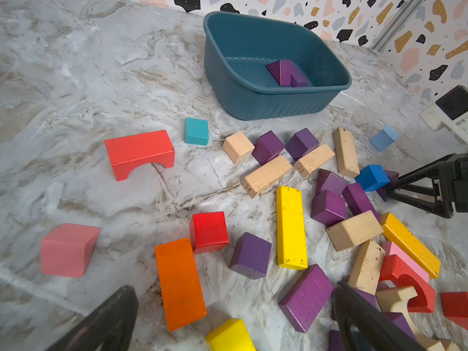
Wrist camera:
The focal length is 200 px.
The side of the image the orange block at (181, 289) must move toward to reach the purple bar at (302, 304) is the right.
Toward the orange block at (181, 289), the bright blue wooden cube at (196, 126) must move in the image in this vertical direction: down.
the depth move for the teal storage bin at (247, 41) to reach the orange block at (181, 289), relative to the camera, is closer
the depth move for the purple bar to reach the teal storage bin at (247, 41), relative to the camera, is farther
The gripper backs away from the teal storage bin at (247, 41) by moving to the left.
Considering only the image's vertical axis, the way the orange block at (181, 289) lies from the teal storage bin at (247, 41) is down.
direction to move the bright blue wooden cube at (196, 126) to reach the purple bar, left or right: right
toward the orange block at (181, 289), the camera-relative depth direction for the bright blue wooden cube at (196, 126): closer
